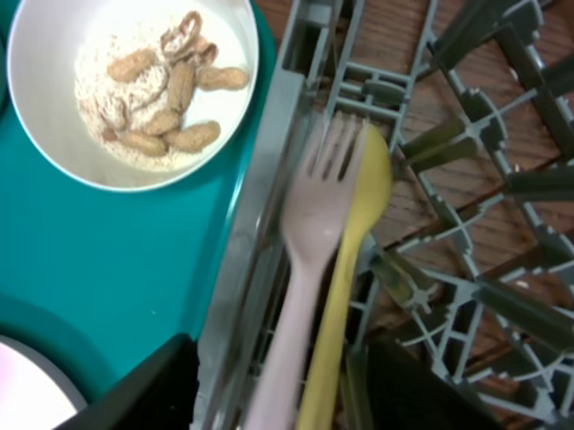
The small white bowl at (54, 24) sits 0.192 m from the camera.
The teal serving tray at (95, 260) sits 0.226 m from the camera.
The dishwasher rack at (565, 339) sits 0.119 m from the camera.
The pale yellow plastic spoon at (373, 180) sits 0.176 m from the camera.
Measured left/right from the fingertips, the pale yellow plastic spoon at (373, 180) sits 0.041 m to the right.
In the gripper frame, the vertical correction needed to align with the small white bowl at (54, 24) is 0.077 m up.
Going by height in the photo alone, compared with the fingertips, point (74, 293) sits higher.
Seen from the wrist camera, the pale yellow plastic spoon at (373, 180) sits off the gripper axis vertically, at 0.011 m up.
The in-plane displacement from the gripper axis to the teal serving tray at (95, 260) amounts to 0.110 m to the left and 0.048 m down.
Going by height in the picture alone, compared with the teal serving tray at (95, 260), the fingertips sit lower.
